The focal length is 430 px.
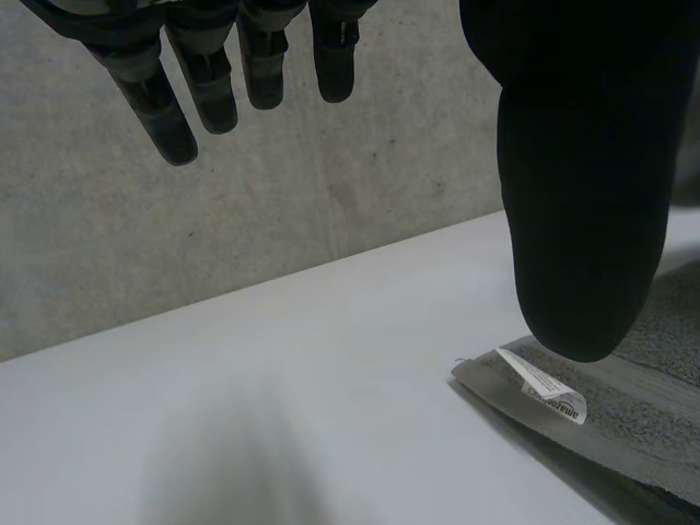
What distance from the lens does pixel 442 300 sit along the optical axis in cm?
48.3

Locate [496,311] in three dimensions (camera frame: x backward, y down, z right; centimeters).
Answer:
(-43.5, 4.6, 14.7)

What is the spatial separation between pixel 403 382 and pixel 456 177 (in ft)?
1.670

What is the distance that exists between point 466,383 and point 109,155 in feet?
1.713

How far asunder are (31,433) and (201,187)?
0.355 metres

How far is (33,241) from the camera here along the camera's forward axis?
0.548 m

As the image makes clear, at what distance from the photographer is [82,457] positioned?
1.145 ft

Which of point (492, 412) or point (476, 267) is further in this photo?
point (476, 267)

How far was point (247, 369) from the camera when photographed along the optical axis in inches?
17.09

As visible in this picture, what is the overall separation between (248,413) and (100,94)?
45.0 centimetres

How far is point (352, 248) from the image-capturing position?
0.723 m

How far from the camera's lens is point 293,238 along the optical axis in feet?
2.229

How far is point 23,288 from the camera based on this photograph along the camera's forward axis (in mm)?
555

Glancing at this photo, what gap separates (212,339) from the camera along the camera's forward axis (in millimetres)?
513

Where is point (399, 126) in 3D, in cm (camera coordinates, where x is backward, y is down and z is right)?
(-70.8, -23.1, 8.0)

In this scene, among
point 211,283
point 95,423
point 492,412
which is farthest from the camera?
point 211,283

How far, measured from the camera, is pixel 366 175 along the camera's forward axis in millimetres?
705

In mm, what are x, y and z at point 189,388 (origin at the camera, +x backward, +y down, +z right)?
(-421, 121, -159)

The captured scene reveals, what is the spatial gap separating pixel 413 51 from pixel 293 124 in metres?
0.235

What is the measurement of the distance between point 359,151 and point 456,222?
232mm

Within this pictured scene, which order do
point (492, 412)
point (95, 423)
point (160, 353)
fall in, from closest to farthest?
point (492, 412) < point (95, 423) < point (160, 353)

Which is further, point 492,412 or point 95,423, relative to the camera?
point 95,423
